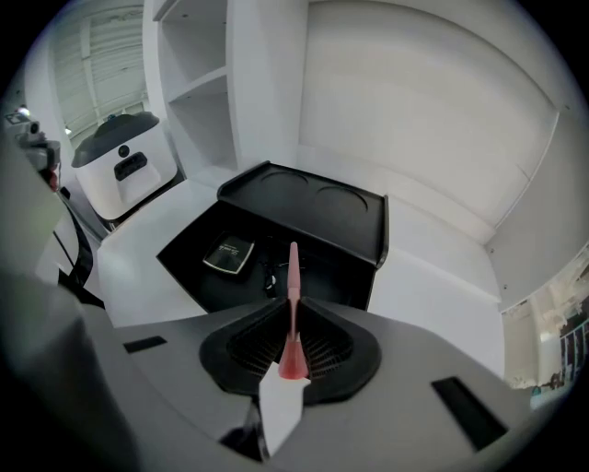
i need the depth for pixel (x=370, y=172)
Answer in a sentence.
It's about 33.3 centimetres away.
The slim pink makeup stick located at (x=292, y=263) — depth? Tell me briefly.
Roughly 13.2 centimetres from the viewpoint.
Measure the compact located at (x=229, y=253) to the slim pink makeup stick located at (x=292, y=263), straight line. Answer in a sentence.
It's about 10.0 centimetres.
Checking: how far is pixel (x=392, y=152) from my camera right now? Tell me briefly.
27.6 centimetres or so.
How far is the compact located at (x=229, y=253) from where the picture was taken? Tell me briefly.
18.1 centimetres, roughly.
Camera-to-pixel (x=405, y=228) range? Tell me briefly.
25.9 centimetres or so.
